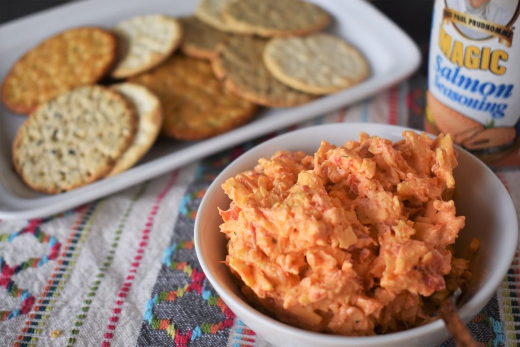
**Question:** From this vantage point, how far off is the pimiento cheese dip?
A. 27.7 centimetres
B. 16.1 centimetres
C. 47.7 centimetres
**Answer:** A

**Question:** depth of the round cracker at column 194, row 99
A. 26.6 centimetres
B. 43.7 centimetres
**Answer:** B

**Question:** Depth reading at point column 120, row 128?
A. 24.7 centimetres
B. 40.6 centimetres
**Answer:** B

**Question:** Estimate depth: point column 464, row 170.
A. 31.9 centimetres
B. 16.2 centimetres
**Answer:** A

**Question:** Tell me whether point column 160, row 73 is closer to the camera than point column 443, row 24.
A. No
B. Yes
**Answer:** A

